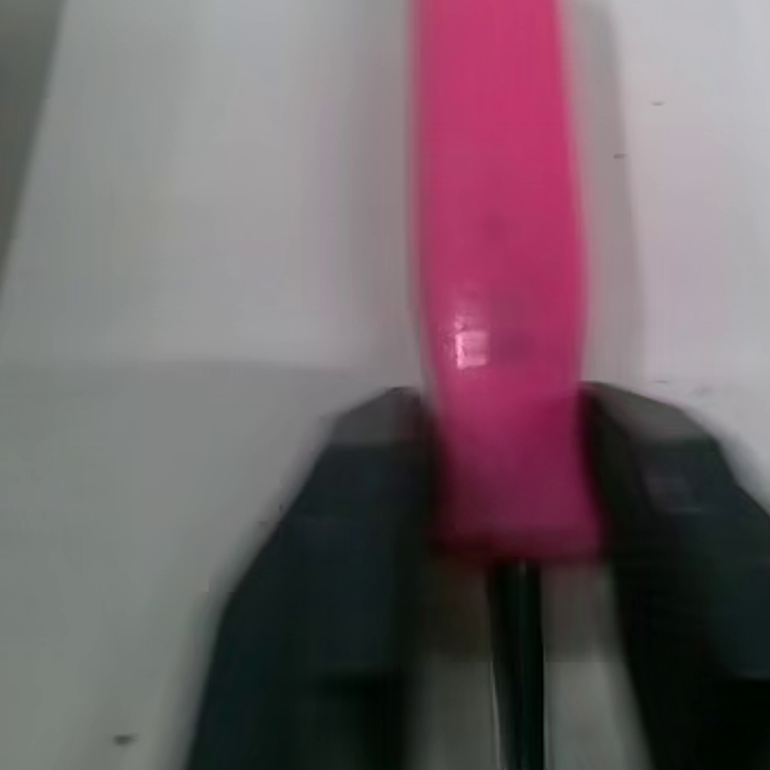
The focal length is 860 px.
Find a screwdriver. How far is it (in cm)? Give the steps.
Location: (482, 148)
Opposite edges: (433, 387), (580, 378)
Size in pixels = sqrt((580 - 433)^2 + (387 - 378)^2) = 147 px
Actual size: about 1.6 cm
Distance from the camera = focal length * actual size / size in pixels = 860 * 1.6 / 147 = 9.4 cm
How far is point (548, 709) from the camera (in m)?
0.093
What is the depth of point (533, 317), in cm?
9.5
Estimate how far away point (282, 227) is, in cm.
11.7
